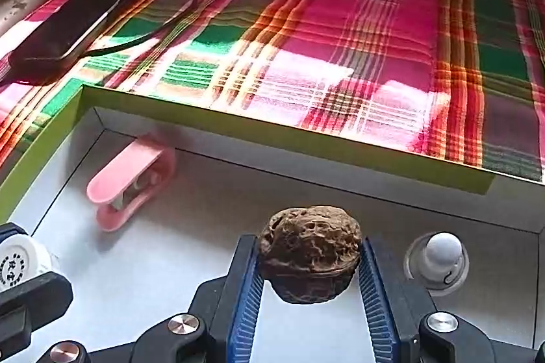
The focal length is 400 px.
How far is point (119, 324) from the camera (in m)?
0.14
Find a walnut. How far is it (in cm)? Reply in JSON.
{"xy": [308, 246], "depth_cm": 10.5}
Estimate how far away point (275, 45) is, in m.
0.25
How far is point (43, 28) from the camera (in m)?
0.28
